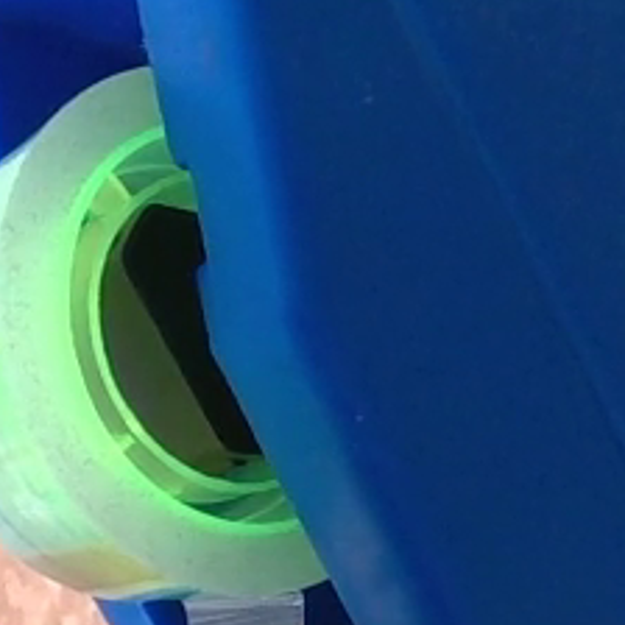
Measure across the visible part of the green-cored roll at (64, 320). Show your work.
Actual size ≈ 3.7 cm
Edges: (10, 157), (156, 596)
Apparent size = √((156 - 10)² + (596 - 157)²) = 463 px
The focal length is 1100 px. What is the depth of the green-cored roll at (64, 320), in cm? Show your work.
Distance from the camera = focal length × actual size / apparent size = 1100 × 3.7 / 463 = 8.8 cm
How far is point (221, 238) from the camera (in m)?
0.082
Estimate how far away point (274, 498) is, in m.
0.091
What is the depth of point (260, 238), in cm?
7.9
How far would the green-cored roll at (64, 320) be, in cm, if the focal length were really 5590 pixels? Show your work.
Distance from the camera = focal length × actual size / apparent size = 5590 × 3.7 / 463 = 44.7 cm
